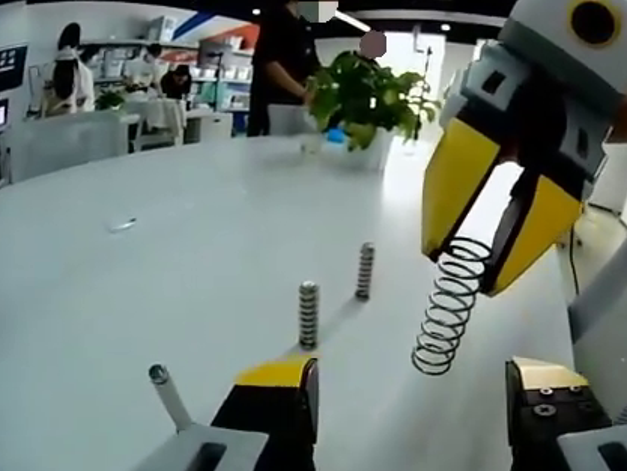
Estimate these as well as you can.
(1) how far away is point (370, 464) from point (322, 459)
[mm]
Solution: 28mm
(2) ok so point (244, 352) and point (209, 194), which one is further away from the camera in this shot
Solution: point (209, 194)
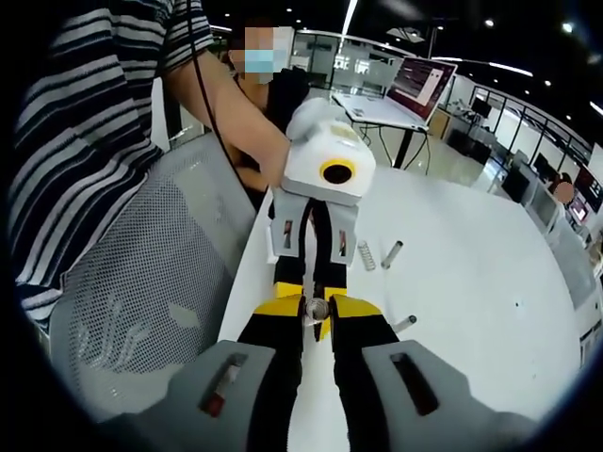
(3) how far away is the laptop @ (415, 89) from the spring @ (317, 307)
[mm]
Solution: 769mm
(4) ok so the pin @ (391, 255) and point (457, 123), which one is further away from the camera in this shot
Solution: point (457, 123)
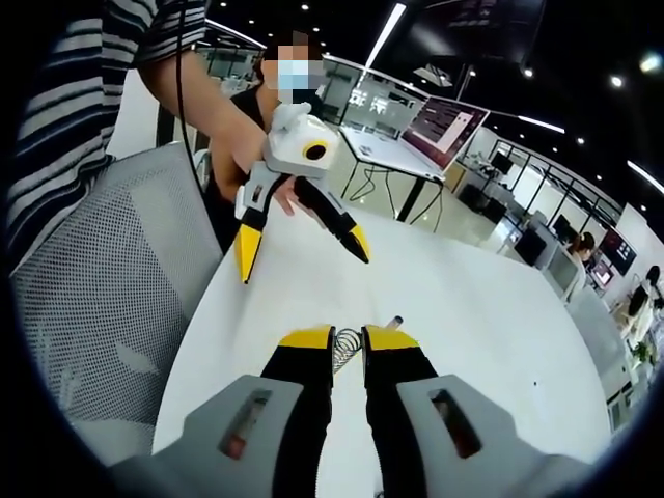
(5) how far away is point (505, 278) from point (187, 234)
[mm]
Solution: 825mm
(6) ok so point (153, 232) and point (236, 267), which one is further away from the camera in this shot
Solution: point (236, 267)
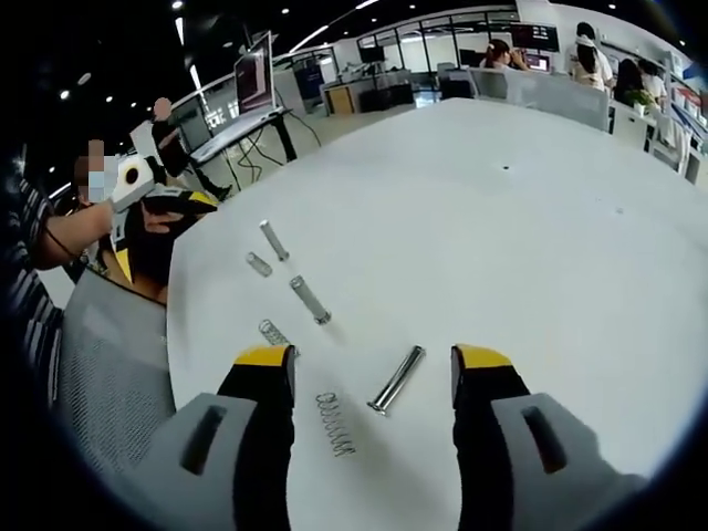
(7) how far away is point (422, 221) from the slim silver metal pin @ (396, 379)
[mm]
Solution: 189mm
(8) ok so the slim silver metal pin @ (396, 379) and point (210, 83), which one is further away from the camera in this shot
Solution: point (210, 83)
